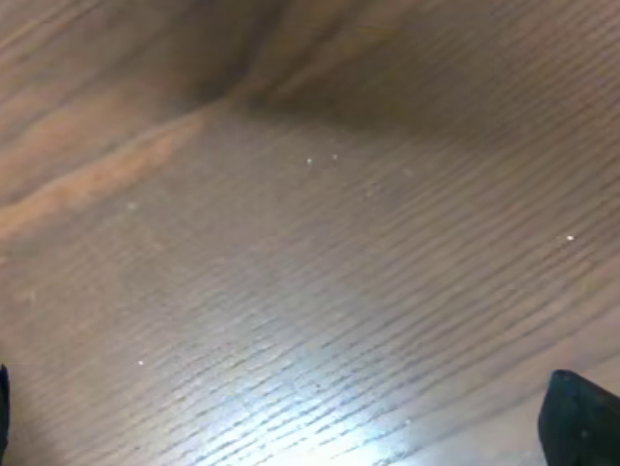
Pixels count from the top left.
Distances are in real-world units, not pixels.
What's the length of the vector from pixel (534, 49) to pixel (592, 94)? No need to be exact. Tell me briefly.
It's about 0.03 meters.
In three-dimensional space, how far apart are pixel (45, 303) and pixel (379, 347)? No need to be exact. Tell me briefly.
Close to 0.15 meters.
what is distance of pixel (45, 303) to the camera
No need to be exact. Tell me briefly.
I'd estimate 0.24 meters.
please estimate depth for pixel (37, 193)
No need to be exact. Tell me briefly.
0.23 meters or so.
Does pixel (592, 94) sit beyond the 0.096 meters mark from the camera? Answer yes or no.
yes
